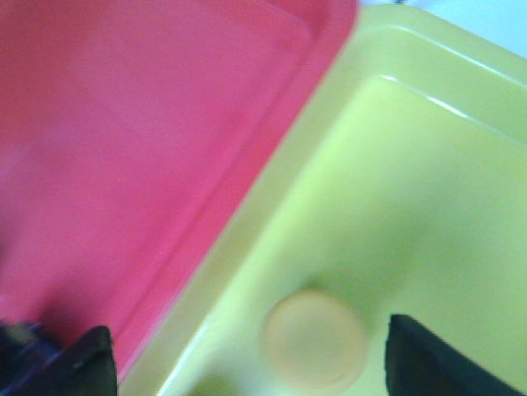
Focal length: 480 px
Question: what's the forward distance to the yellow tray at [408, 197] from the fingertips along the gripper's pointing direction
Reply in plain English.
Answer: 5.4 inches ahead.

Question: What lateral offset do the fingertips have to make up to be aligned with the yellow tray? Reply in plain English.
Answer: Approximately 3.1 inches right.

